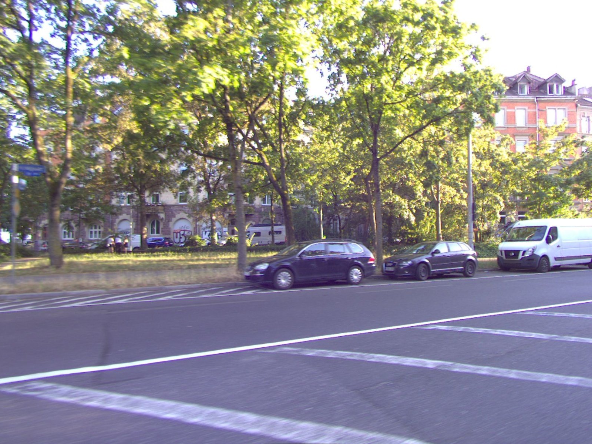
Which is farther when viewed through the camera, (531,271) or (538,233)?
(538,233)

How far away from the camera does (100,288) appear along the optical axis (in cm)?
1054

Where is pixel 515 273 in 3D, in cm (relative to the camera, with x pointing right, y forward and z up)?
(857, 1388, -192)

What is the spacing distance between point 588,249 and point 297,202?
90.1ft

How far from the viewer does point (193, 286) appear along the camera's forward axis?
10.9m

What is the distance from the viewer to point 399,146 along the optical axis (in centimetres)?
1875

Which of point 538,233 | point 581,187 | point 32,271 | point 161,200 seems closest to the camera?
point 32,271

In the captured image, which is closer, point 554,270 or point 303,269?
point 303,269

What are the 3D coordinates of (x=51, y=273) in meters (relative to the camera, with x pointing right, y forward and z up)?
(-7.59, 11.59, -1.55)

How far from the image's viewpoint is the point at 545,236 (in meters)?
16.2

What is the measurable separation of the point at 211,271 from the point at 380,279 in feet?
18.7

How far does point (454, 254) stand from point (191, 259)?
11188 millimetres

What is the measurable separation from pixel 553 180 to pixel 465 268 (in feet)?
27.3

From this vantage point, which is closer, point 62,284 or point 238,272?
point 62,284

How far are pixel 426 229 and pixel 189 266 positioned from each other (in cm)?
1657

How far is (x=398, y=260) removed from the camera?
13.3m

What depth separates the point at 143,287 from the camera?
423 inches

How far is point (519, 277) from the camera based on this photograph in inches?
487

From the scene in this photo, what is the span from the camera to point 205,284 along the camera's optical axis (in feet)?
36.9

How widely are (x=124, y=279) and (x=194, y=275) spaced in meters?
2.03

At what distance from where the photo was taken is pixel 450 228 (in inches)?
1040

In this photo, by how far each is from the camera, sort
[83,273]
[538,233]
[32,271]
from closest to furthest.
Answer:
1. [83,273]
2. [32,271]
3. [538,233]

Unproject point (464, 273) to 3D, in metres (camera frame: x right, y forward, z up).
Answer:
(6.74, 14.29, -1.96)
